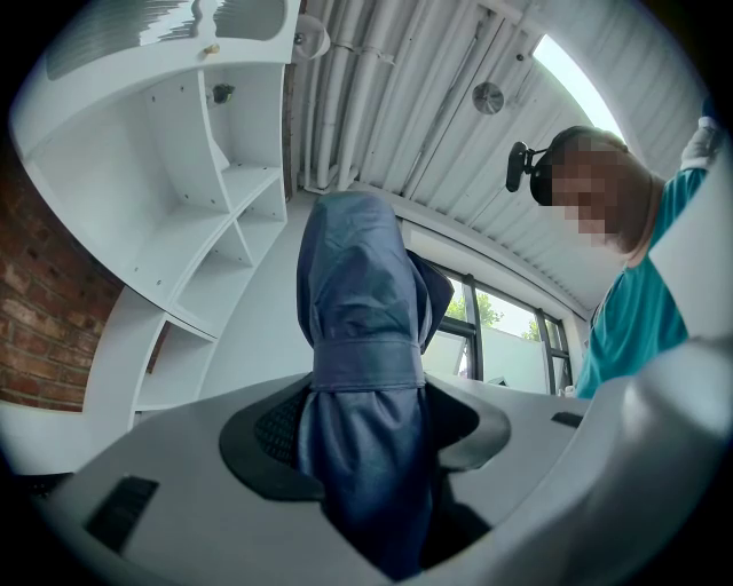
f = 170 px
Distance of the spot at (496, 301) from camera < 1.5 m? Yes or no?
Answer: no
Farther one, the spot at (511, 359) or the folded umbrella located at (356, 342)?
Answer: the spot at (511, 359)
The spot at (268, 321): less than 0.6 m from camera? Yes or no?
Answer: no
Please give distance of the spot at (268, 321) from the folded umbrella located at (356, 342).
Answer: about 0.98 m
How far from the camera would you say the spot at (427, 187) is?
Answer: about 1.49 m
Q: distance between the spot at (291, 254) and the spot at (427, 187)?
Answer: about 1.41 m
